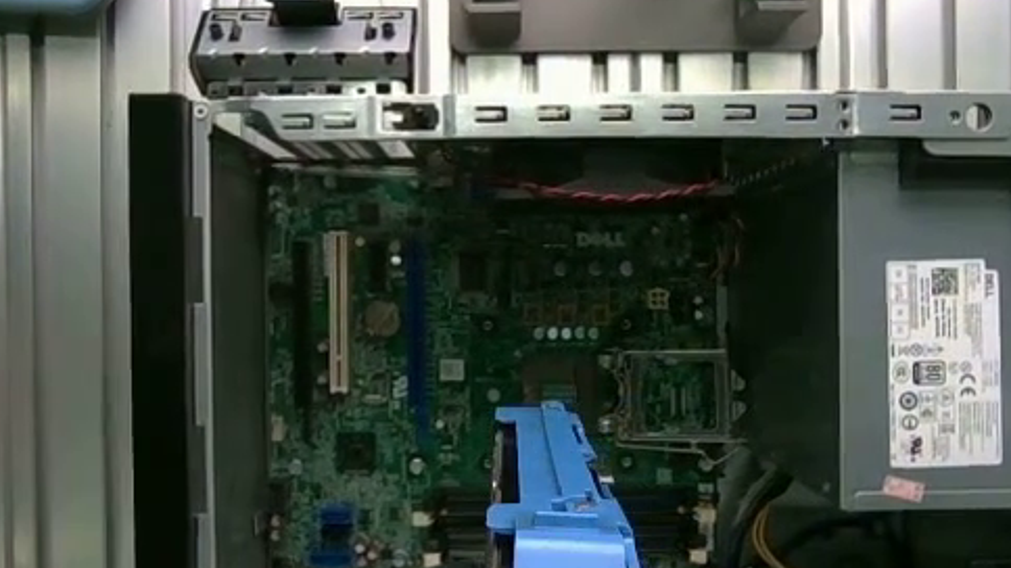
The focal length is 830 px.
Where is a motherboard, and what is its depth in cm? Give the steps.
Pixel: (433, 305)
Opposite edges: (271, 396), (731, 393)
Size in the image = sqrt((731 - 271)^2 + (396 - 393)^2) = 460 px
True size ≈ 24.3 cm
Distance from the camera = focal length * true size / size in the image = 830 * 24.3 / 460 = 43.8 cm
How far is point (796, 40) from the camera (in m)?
0.46
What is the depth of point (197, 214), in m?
0.29
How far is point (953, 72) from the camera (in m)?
0.47
